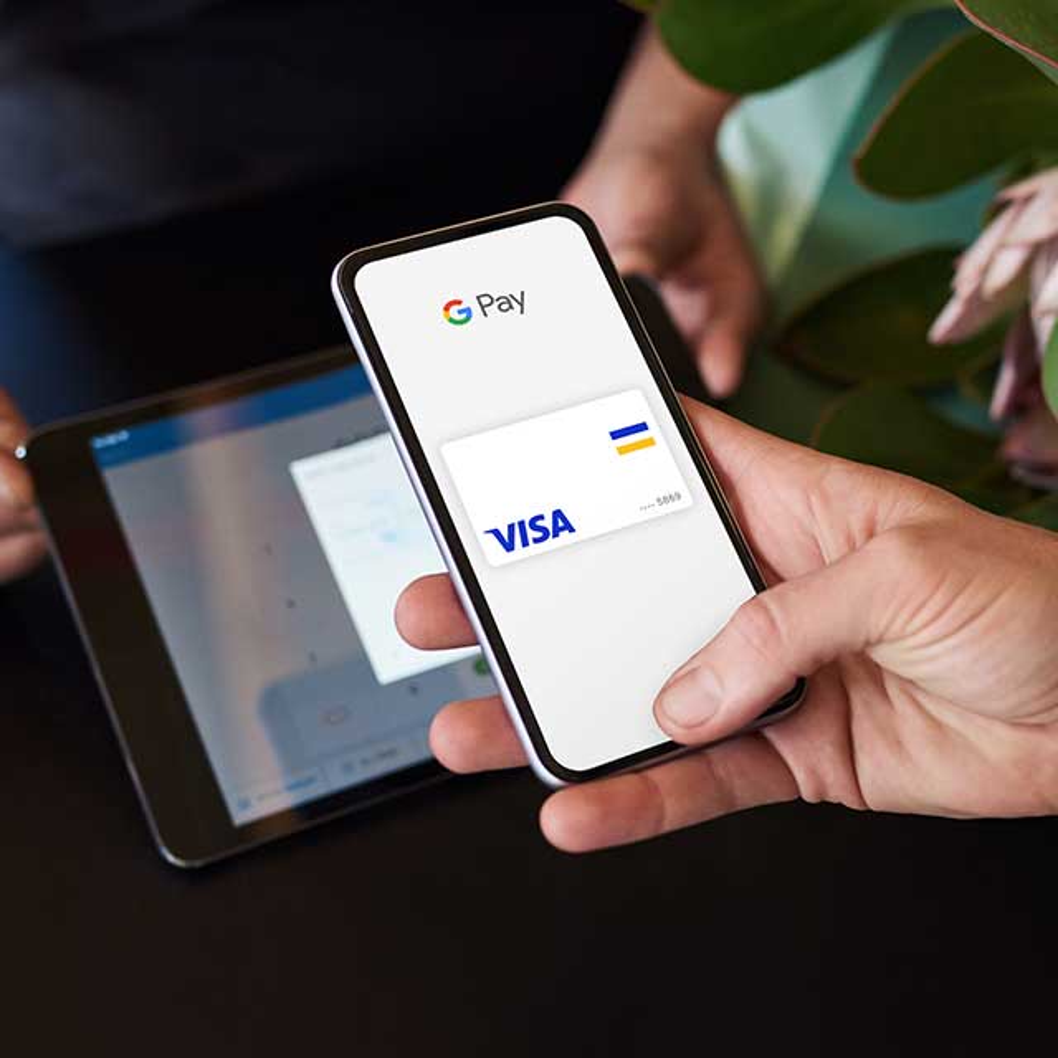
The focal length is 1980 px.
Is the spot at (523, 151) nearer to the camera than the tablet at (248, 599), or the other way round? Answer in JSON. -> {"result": "tablet at (248, 599)"}
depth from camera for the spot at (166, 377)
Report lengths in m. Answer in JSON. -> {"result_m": 0.661}
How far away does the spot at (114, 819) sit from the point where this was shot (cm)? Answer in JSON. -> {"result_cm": 57.0}
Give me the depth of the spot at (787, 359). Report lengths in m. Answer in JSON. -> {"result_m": 0.669}
